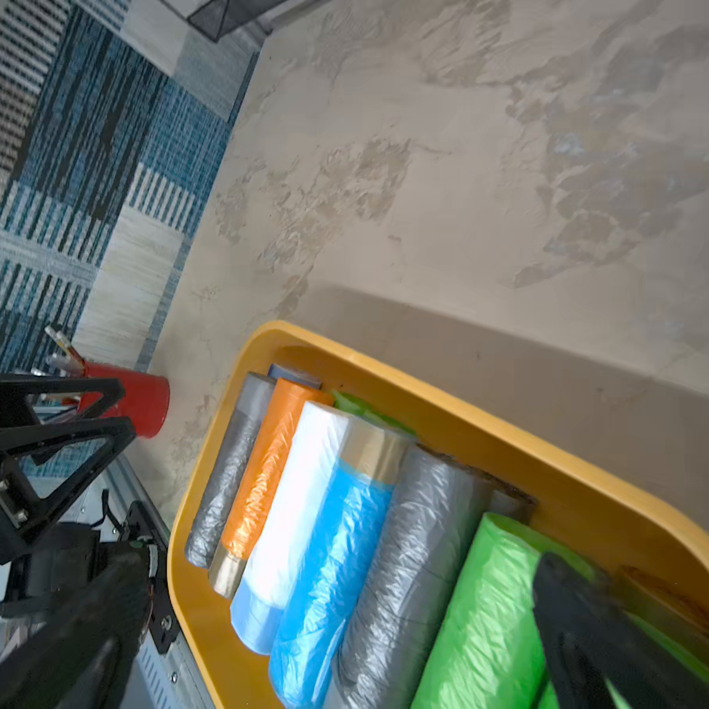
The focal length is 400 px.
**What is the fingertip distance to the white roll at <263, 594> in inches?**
7.7

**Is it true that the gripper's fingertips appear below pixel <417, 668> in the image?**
no

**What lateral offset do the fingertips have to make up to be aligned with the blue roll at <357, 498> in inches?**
0.4 to the right

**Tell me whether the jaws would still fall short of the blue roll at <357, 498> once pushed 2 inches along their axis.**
yes

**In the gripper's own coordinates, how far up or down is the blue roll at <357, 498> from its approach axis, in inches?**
3.4 down

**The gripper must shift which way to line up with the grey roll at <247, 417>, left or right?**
left

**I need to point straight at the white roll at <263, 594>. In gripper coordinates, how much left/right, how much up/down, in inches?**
1.9 to the left, 6.3 down

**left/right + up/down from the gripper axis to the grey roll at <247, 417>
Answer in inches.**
2.9 to the left, 3.9 down

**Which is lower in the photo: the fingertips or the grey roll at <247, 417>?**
the fingertips

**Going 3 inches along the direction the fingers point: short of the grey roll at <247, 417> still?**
yes

